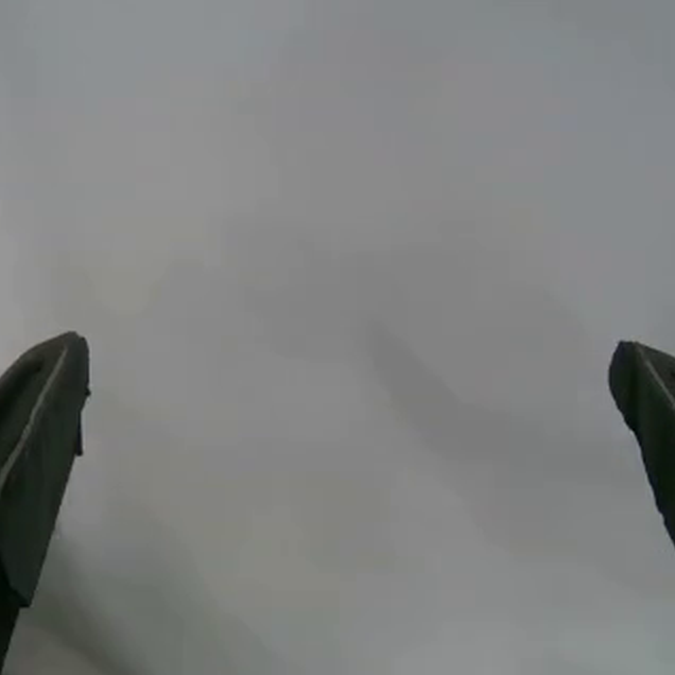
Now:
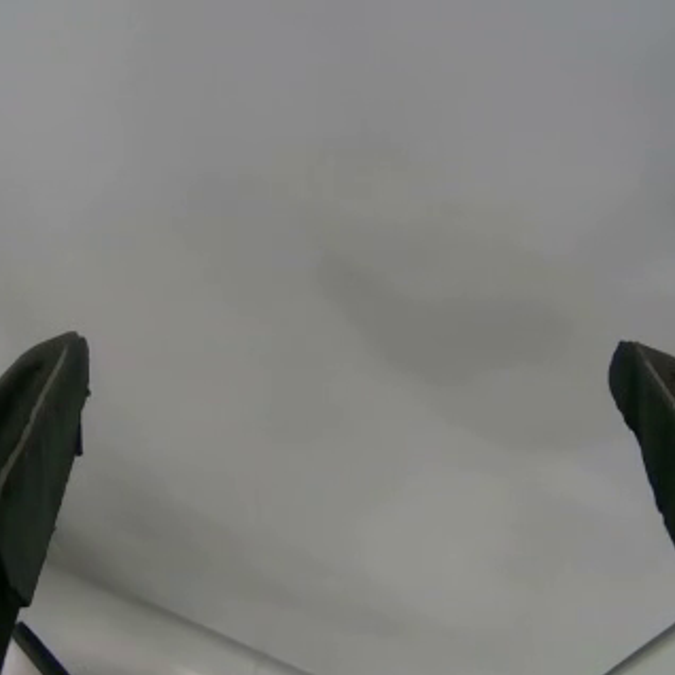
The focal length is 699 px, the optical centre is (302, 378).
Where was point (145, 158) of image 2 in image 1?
[257, 303]
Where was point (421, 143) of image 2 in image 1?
[504, 338]
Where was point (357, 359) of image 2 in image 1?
[412, 505]
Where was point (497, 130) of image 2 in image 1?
[573, 341]
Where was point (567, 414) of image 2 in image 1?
[604, 591]
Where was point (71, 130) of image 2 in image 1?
[196, 270]
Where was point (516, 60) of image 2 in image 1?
[598, 291]
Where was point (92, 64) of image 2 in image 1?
[230, 225]
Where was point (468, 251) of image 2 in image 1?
[531, 432]
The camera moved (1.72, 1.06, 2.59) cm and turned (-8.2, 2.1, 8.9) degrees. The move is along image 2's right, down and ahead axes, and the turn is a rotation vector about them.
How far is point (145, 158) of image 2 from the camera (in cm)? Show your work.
Match in image 1: (257, 303)
Lens distortion: small
Corrected for the turn = (257, 303) rotated by (8.2, -2.1, -8.9) degrees = (210, 210)
Shift in x = 210 - 145 = 65 px
Pixels from centre = 210 - 302 = -92 px
Depth = (focal length * move right - pixels from centre * move ahead) / shift = (699 * 1.72 - (-92) * 2.59) / 65 = (1202.28 - (-238.28)) / 65 = 1440.56 / 65 = 22.2 cm
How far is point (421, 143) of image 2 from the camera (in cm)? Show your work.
Match in image 1: (504, 338)
Lens distortion: small
Corrected for the turn = (504, 338) rotated by (8.2, -2.1, -8.9) degrees = (464, 208)
Shift in y = 208 - 143 = 65 px
Pixels from centre = 208 - 378 = -170 px
Depth = (focal length * move down - pixels from centre * move ahead) / shift = (699 * 1.06 - (-170) * 2.59) / 65 = (740.94 - (-440.3)) / 65 = 1181.24 / 65 = 18.2 cm
